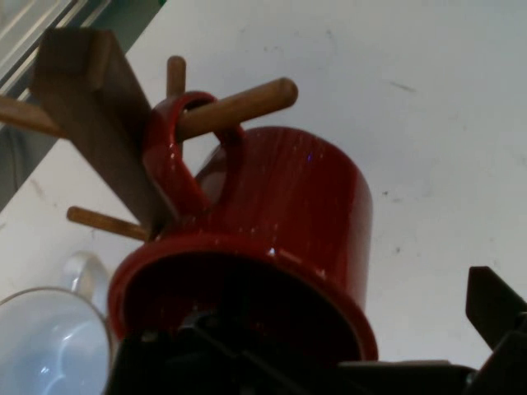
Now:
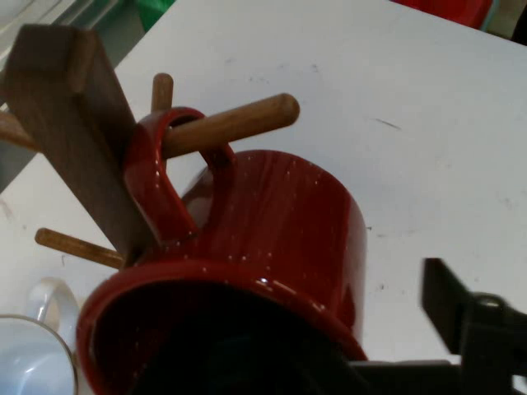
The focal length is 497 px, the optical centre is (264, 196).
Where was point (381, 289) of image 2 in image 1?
[397, 252]
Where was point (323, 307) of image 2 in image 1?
[324, 273]
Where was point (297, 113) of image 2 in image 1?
[296, 95]
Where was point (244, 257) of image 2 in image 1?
[253, 230]
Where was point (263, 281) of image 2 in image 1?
[270, 250]
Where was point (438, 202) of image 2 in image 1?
[453, 166]
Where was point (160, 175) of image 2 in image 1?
[175, 157]
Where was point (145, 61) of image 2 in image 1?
[159, 37]
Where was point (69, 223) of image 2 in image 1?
[96, 199]
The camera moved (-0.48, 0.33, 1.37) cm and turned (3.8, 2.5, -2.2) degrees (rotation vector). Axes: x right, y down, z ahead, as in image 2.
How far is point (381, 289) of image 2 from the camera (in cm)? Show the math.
In image 1: (397, 252)
Lens distortion: small
Corrected for the turn = (397, 252) rotated by (-3.8, -2.5, 2.2) degrees = (372, 290)
Shift in x = 372 − 381 = -9 px, too small to triangulate
Estimated depth ≈ 42.2 cm
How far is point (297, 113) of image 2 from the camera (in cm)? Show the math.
In image 1: (296, 95)
Lens distortion: small
Corrected for the turn = (296, 95) rotated by (-3.8, -2.5, 2.2) degrees = (277, 130)
Shift in x = 277 − 297 = -20 px
Pixels from centre = 277 − 264 = 13 px
Depth = (focal length × move right − pixels from centre × move ahead) / shift = (497 × (-0.48) − 13 × 1.37) / (-20) = (-238.56 − 17.81) / (-20) = -256.37 / (-20) = 12.8 cm
